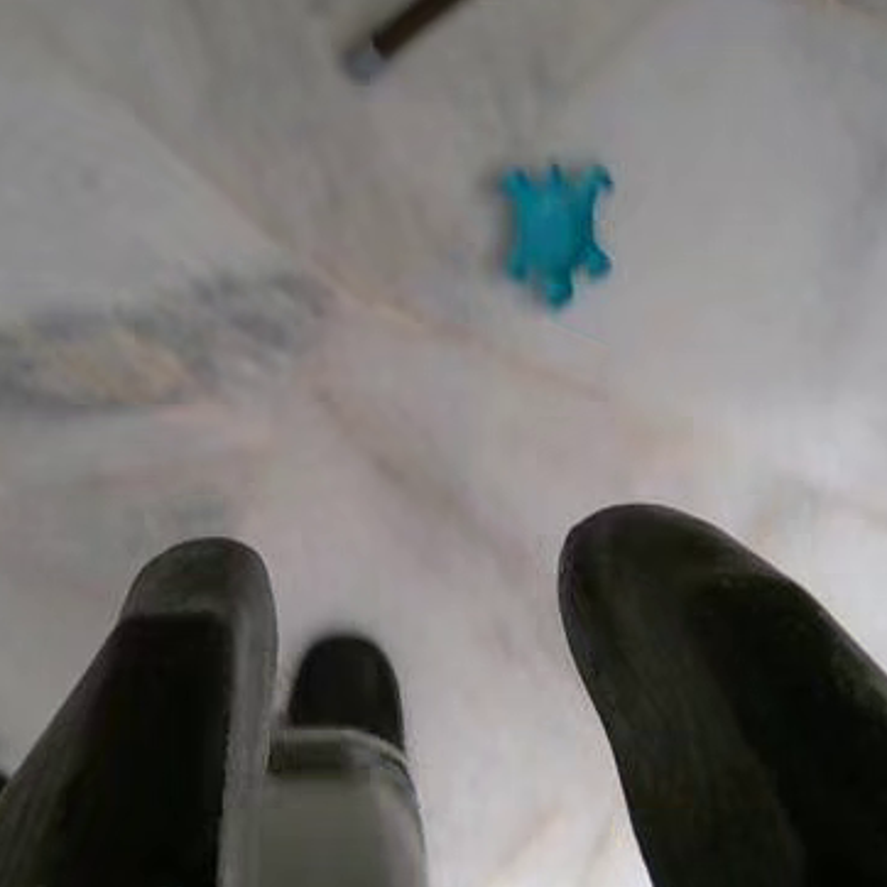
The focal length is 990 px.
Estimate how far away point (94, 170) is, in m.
0.67
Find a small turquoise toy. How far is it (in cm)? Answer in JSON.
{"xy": [554, 204], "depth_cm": 61.9}
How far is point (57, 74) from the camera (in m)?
0.67
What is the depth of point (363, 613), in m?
0.65
